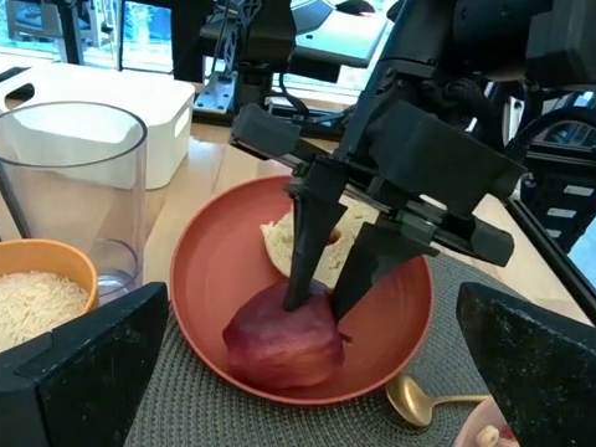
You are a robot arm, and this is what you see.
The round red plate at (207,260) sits 0.344 m from the camera.
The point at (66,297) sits 0.210 m from the camera.
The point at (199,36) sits 0.852 m from the camera.
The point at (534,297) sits 0.401 m from the camera.
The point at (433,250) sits 0.250 m from the camera.
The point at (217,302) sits 0.318 m from the camera.
